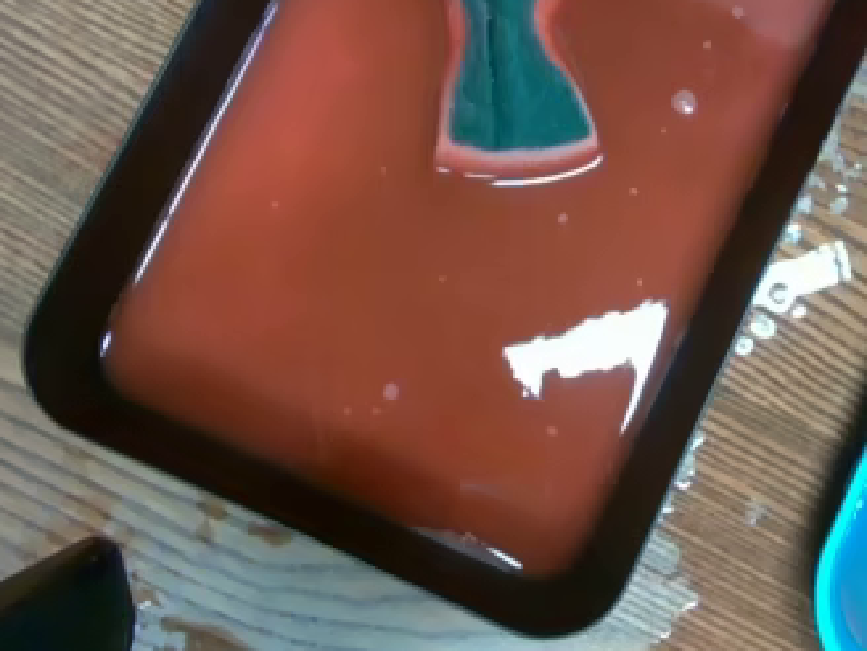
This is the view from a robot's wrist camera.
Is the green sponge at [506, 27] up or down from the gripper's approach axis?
up

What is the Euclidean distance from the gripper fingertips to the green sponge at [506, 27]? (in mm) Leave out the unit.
205

